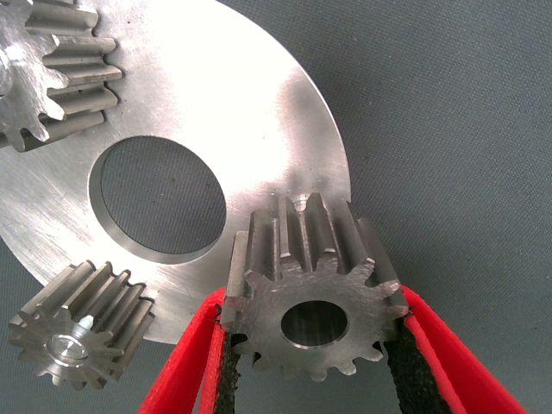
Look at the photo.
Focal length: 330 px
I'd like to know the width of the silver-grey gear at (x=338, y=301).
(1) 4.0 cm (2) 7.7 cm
(1) 4.0 cm
